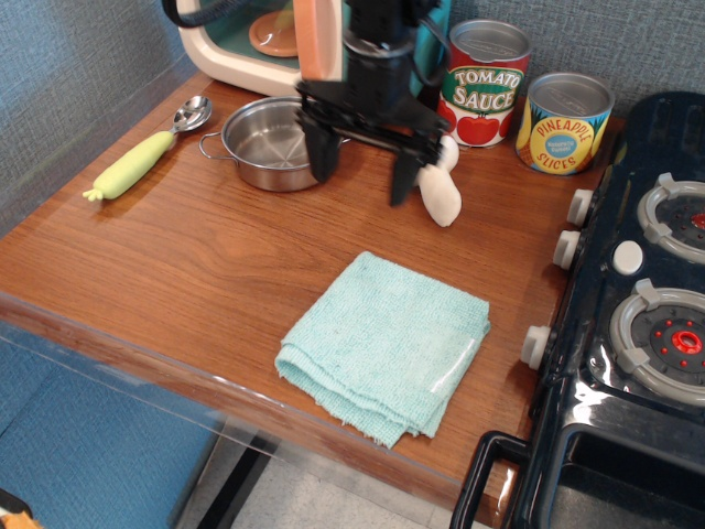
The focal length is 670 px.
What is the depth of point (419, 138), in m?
0.41
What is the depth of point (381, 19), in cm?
35.9
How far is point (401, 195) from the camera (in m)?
0.44
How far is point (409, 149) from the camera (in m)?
0.41
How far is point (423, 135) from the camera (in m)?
0.41
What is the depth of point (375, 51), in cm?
37.1
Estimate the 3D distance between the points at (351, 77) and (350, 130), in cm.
4.3
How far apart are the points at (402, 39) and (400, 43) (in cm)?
0.5
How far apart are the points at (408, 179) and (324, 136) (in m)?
0.06
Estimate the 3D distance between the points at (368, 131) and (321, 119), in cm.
3.2
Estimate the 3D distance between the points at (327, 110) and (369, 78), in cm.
5.4
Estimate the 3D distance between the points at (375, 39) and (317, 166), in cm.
10.8
